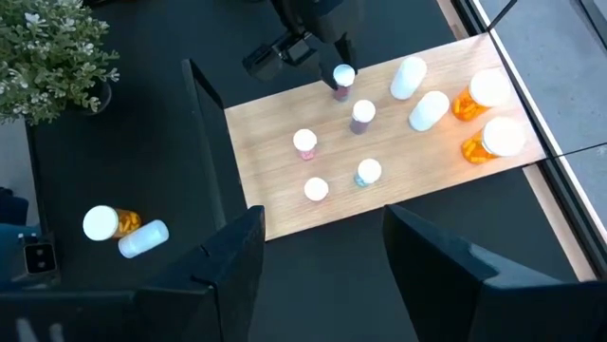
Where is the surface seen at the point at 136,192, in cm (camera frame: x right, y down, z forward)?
(-26.0, 3.6, 48.0)

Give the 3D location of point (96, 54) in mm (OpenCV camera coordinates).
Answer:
(-266, -147, 393)

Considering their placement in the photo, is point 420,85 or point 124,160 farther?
point 124,160

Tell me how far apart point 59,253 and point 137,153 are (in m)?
0.191

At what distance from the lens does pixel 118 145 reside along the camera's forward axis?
0.499m

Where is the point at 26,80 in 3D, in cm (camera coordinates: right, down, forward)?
(-30.8, -9.9, 34.1)

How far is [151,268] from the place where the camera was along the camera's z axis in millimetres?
454

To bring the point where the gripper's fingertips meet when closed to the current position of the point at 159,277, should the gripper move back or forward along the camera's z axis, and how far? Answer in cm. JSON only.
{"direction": "back", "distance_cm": 4.8}

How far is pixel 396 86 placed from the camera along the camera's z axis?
41.2cm

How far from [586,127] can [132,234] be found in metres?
1.658

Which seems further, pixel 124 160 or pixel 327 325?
pixel 124 160

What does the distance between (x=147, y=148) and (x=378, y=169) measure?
366 mm

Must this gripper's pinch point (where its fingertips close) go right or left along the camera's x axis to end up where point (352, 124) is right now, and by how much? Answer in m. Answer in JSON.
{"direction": "right", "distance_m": 0.056}

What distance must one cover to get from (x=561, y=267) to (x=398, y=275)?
466mm

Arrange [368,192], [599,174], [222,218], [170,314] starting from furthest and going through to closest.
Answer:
[599,174]
[368,192]
[222,218]
[170,314]

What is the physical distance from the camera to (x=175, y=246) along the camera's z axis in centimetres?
45.8

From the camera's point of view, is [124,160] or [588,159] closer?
[124,160]

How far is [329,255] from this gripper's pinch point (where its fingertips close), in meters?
0.347

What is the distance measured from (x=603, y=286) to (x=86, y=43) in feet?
1.606

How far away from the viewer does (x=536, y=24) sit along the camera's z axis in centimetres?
136.4

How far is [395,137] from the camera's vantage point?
1.388ft

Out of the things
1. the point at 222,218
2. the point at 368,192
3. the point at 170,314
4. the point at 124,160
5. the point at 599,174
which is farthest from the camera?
the point at 599,174

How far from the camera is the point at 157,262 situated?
1.493 ft

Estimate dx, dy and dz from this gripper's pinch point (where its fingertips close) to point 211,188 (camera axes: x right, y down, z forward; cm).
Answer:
(-9.6, 0.0, 17.9)

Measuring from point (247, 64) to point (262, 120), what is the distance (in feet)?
0.384

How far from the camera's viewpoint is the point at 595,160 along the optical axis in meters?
1.232

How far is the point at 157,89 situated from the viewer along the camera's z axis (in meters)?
0.515
